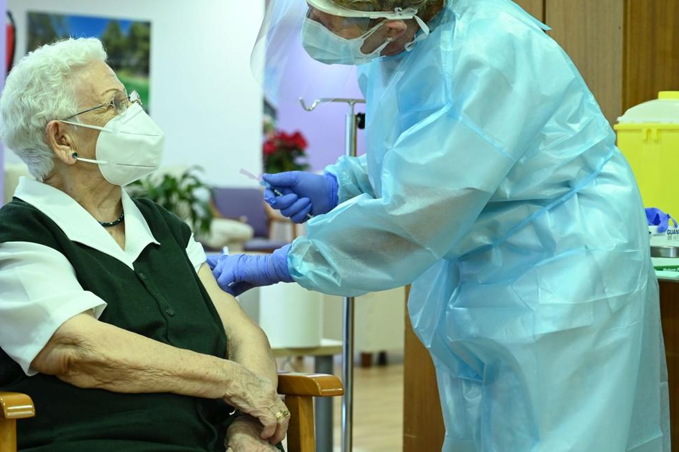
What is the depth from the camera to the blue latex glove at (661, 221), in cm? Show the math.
Edges: (647, 207), (677, 228)
Real size across the view ≈ 7.4 cm
Size in the image = √((677 - 647)² + (228 - 207)²) = 37 px
Focal length ≈ 1020 px
Depth = focal length · real size / size in the image = 1020 · 7.4 / 37 = 204.0 cm
